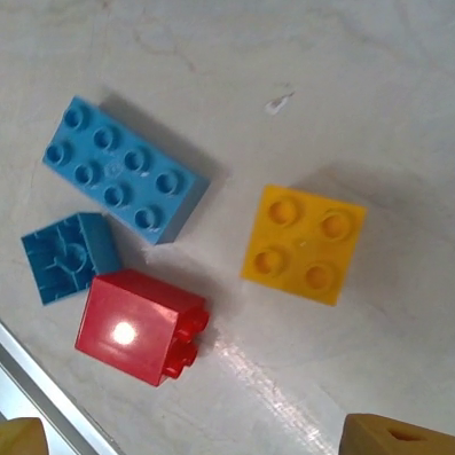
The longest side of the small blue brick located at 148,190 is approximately 6.5 centimetres.
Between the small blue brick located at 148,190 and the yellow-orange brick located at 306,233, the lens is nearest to the yellow-orange brick.
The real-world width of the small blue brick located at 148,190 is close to 3.0 centimetres.
